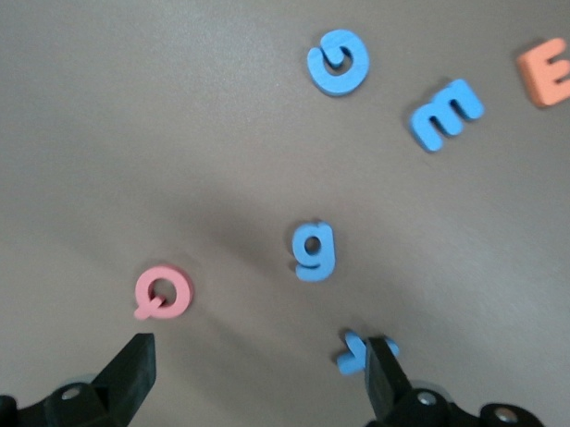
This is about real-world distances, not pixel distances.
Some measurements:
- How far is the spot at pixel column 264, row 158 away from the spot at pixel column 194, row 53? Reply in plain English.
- The estimated distance from the spot at pixel column 194, row 53 to the spot at pixel column 264, row 158 is 69 millimeters.
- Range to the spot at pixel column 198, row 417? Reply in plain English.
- The estimated depth of the spot at pixel column 198, row 417 from the camera is 231 millimeters.
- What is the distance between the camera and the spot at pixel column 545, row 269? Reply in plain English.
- The camera sees the spot at pixel column 545, row 269 at a depth of 218 millimeters.
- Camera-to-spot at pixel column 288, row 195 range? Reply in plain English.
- The estimated depth of the spot at pixel column 288, row 195 from the camera is 210 millimeters.
